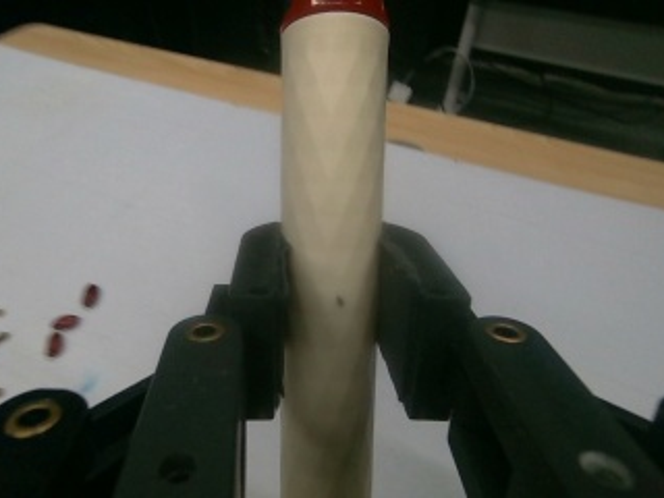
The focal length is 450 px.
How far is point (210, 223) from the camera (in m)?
0.31
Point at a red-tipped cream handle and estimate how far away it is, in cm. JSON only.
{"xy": [333, 38], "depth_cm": 8.6}
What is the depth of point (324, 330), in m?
0.09
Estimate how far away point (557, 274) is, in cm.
27.5
